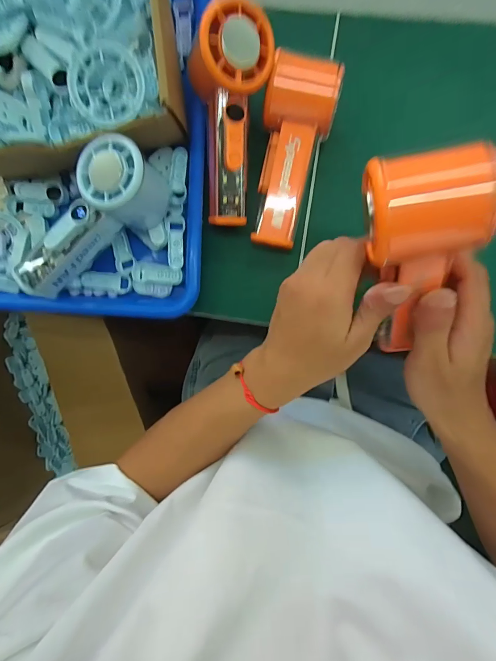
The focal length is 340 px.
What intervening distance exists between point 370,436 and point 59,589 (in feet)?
0.984

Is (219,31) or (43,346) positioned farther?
(43,346)

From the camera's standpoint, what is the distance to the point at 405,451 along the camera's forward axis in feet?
1.226

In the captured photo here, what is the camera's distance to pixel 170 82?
0.854 feet

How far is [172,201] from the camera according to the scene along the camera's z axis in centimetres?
32.1

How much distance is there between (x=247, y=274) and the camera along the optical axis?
345mm

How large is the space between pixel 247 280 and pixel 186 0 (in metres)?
0.264

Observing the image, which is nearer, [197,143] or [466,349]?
[466,349]

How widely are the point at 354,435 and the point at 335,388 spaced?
54 millimetres

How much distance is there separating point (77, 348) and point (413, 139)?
1.911 ft

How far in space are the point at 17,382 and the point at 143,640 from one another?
76.8cm

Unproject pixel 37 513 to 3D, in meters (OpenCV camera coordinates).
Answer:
(-0.164, 0.142, 0.264)

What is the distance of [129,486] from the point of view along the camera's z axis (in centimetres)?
27.4

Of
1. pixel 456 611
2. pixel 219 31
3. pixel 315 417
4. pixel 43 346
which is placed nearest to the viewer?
pixel 456 611

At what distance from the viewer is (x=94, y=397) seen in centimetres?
62.1

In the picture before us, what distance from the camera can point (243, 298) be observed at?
0.349 metres

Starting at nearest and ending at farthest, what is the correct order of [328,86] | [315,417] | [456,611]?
1. [456,611]
2. [328,86]
3. [315,417]

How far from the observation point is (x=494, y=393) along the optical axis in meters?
0.760

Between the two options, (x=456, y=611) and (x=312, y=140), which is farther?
(x=312, y=140)

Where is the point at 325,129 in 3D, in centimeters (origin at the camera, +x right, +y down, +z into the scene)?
(6.5, -16.9, 28.7)

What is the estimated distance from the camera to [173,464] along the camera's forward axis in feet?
0.907

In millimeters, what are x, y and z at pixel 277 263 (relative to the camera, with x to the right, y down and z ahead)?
(29, -68, 345)

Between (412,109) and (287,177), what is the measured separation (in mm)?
159
